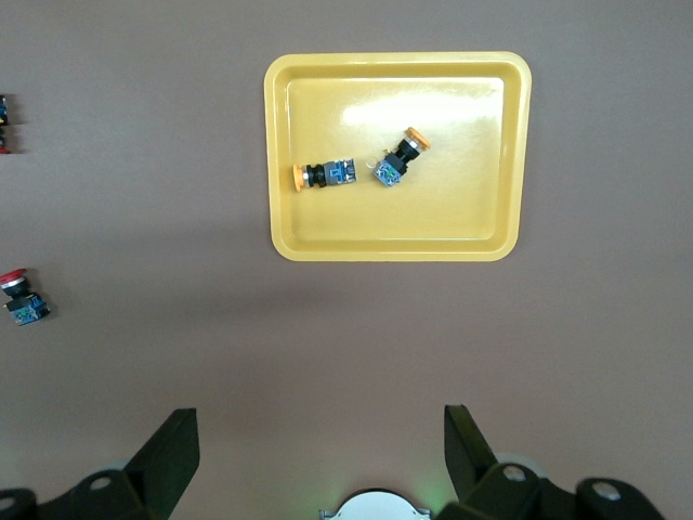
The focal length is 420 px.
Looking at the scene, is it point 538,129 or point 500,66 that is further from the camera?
point 538,129

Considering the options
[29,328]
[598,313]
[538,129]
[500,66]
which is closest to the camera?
[500,66]

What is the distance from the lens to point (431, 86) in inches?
21.38

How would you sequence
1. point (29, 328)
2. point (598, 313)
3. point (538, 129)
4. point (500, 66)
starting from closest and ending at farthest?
point (500, 66) → point (538, 129) → point (598, 313) → point (29, 328)

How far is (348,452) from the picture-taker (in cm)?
68.2

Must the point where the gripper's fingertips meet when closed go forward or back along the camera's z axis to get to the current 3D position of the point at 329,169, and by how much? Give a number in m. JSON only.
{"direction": "forward", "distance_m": 0.381}

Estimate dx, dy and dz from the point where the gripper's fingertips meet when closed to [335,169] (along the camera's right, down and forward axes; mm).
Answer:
(-7, -179, 380)

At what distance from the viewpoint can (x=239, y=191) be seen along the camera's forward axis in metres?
0.586

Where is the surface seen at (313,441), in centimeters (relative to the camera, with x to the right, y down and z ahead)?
(-5.8, 29.2, 67.9)

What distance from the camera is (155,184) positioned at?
1.930ft

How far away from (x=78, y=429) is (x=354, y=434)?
1.513ft

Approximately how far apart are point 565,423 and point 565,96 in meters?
0.485

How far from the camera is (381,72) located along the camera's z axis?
534 millimetres

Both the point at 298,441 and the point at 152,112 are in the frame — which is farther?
the point at 298,441

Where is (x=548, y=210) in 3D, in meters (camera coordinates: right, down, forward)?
(0.275, -0.070, 0.575)

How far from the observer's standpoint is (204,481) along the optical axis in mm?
708

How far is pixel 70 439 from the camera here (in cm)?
69.8

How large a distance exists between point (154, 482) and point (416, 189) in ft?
1.672

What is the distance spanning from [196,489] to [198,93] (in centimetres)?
63.7

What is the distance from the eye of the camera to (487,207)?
57.8 centimetres

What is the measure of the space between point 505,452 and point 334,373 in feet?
1.008

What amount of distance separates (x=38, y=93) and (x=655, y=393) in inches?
39.07

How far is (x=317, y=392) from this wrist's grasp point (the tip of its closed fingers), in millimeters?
516

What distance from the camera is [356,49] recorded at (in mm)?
535

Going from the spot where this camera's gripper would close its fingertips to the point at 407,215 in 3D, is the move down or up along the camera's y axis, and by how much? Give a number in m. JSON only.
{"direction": "up", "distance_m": 0.125}

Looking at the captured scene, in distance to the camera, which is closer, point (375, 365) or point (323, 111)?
point (323, 111)

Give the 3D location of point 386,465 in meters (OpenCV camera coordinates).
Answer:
(0.061, 0.334, 0.685)
